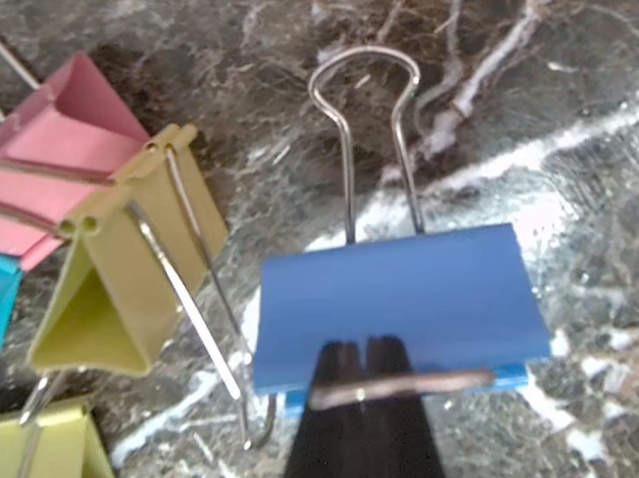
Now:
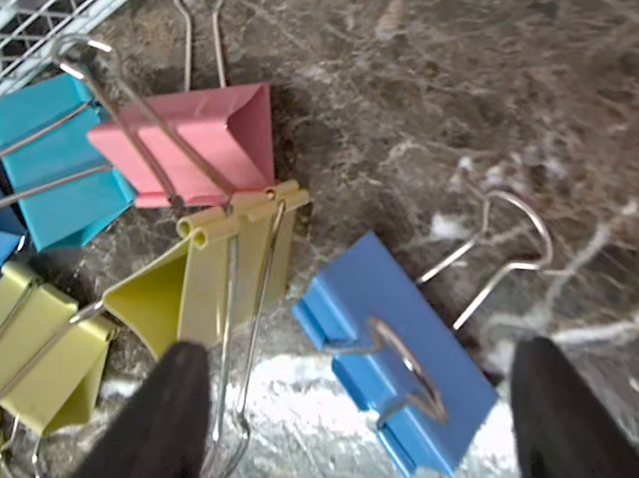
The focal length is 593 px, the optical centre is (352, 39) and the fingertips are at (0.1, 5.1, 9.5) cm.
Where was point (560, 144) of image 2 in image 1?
out of view
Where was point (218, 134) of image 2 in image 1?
[55, 127]
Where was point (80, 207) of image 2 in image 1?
out of view
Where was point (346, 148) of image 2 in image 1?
[201, 56]
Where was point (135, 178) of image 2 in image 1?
[6, 244]
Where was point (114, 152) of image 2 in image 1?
out of view
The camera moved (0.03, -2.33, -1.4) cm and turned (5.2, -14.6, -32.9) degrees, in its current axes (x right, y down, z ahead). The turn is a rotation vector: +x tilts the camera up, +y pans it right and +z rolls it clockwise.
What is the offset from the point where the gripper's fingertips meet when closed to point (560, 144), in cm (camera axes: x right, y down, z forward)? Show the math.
Same point in image 1: out of view, so can't triangulate
Estimated depth ≈ 15.2 cm
Right of the camera ≈ 5.3 cm
Down from the camera ≈ 2.5 cm
Offset = (right, down, depth) - fingertips = (5.3, 2.5, 15.2) - (0.1, 5.1, 9.5) = (5.2, -2.6, 5.7) cm
Between the fingers? no
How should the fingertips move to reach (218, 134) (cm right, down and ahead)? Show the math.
Same point in image 1: (55, 127)
Lens distortion: small
Without the rotation = (55, 127) rotated by (-5.2, 14.6, 32.9) degrees = (204, 48)
Shift in y = 48 - 134 = -86 px
Pixels from centre = 48 - 39 = 9 px
Depth = (focal length * move down - pixels from centre * move ahead) / shift = (593 * (-2.33) - 9 * (-1.4)) / (-86) = (-1381.69 - (-12.6)) / (-86) = -1369.09 / (-86) = 15.9 cm
Right of the camera = (x - centre x) * depth / focal length = (218 - 352) * 15.9 / 593 = -3.6 cm
Down from the camera = (y - centre y) * depth / focal length = (134 - 39) * 15.9 / 593 = 2.5 cm
Offset = (right, down, depth) - fingertips = (-3.6, 2.5, 15.9) - (0.1, 5.1, 9.5) = (-3.7, -2.6, 6.4) cm
Between the fingers? no
